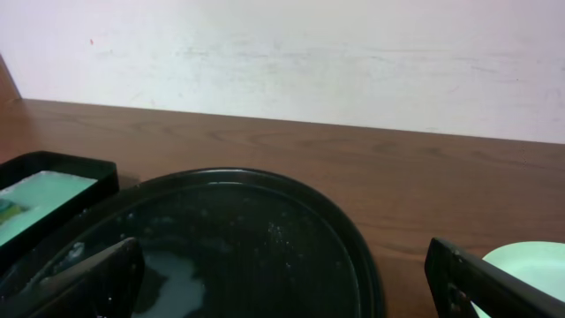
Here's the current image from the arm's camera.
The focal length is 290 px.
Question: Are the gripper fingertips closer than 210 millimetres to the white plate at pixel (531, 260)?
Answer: no

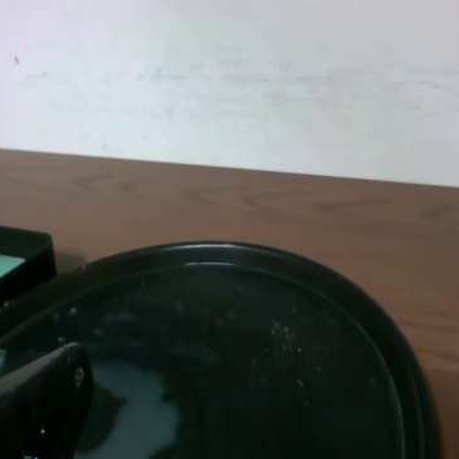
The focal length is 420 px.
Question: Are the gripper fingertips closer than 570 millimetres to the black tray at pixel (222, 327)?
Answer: yes

